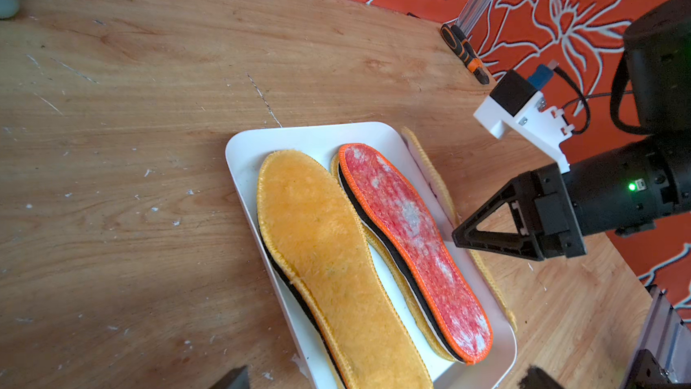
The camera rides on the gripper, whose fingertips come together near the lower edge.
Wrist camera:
(1) What's the sideways correction so the jaws line up with the red-white insole at (418, 251)? Use millimeters. Positive means right.
Solution: +36
(2) Determine if the end effector, advanced 200 millimeters along its pointing direction, would still be short of the red-white insole at (418, 251).
Solution: nope
(3) whats the distance to the amber insole at (334, 263) from the gripper fingers
Use millimeters.
Solution: 126
